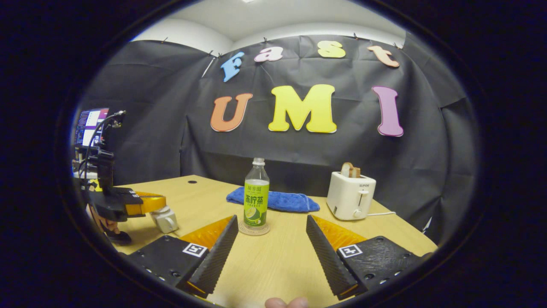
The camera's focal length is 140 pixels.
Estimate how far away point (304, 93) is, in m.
0.672
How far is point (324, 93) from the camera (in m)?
0.628
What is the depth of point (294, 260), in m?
0.206
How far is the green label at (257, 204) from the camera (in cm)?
33.8
